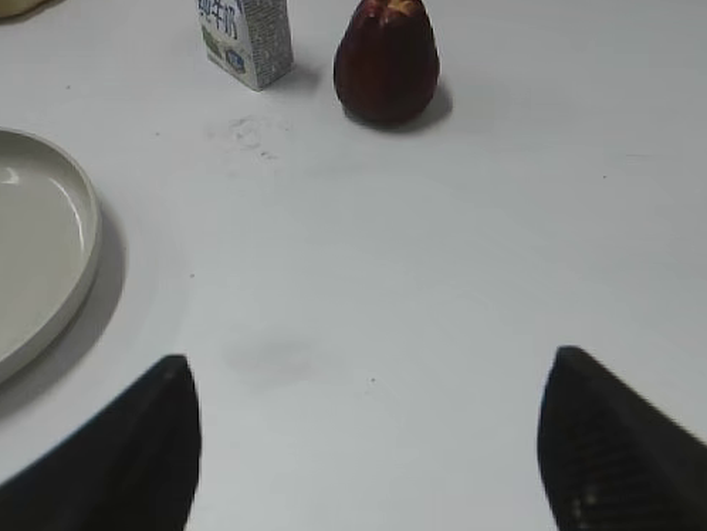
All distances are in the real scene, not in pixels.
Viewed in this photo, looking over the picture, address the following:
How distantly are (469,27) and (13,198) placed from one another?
14.03 inches

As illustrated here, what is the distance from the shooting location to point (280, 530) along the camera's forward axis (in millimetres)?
328

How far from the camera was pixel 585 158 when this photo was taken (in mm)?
454

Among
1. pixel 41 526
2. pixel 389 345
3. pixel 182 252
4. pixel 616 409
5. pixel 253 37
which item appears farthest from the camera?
pixel 253 37

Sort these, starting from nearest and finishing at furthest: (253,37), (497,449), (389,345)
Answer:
(497,449)
(389,345)
(253,37)

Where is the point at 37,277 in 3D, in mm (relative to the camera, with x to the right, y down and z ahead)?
(-186, 7, 420)

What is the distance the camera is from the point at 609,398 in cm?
10.1

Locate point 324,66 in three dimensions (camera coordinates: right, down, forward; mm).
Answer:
(-22, -155, 542)

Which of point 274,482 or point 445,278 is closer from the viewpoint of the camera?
point 274,482

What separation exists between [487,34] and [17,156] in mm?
352

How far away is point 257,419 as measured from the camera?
0.361m

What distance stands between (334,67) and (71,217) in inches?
7.94

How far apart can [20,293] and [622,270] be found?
1.143ft

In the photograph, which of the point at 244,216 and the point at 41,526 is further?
the point at 244,216

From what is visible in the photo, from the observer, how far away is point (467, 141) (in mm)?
476

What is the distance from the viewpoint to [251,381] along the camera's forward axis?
375 millimetres

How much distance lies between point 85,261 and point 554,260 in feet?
0.872

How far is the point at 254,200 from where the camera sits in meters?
0.455

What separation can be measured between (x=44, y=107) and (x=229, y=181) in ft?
0.570

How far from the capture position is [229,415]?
365 millimetres

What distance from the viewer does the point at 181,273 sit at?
1.391ft

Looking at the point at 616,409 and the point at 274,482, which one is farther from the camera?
the point at 274,482

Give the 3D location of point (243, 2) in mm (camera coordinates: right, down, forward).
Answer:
(-72, -173, 462)
